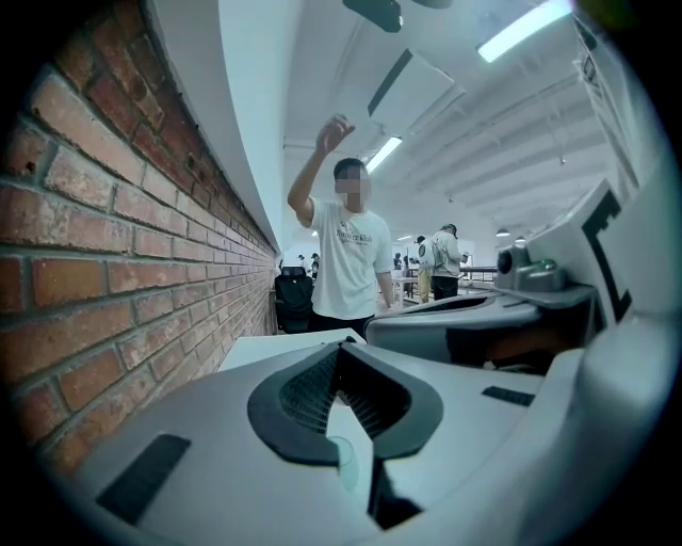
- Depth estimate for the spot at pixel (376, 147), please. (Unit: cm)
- Looks like 205.1 centimetres.
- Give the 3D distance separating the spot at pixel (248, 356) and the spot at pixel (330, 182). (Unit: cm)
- Close to 339.8 centimetres.
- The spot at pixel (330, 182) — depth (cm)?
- Around 313.1 centimetres.
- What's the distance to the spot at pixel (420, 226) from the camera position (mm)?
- It's roughly 4054 millimetres from the lens.
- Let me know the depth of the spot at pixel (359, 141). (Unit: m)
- The depth is 1.957 metres.
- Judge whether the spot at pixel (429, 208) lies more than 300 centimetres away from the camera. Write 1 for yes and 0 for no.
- 1
